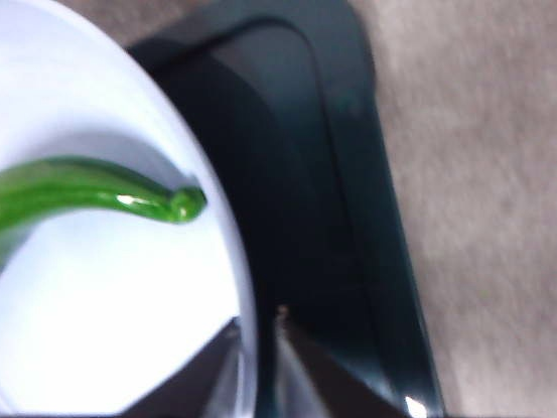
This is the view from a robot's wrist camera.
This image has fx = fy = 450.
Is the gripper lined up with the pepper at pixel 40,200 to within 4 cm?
no

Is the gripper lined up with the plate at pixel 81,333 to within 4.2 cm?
no

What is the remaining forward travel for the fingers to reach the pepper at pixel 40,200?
About 0.036 m along the axis.

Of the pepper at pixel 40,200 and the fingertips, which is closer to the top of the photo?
The pepper at pixel 40,200 is nearer the top of the photo than the fingertips.

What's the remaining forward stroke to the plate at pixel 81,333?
0.051 m forward.

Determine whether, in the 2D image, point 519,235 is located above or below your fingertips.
In the 2D image, point 519,235 is above the fingertips.

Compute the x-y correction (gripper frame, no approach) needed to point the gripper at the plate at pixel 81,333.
You'd move 0.072 m left and 0.028 m down.

